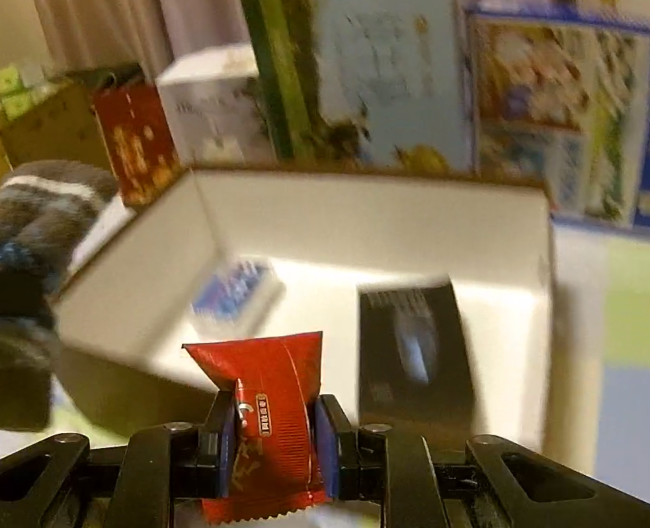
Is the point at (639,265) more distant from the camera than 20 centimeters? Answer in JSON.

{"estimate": true}

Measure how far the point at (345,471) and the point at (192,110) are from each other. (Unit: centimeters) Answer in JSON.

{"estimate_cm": 52.0}

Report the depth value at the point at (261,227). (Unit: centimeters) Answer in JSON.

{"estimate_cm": 50.0}

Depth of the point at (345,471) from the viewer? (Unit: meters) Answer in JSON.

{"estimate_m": 0.094}

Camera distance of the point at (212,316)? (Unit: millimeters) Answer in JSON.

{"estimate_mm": 426}

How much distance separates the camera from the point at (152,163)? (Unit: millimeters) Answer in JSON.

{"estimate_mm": 622}

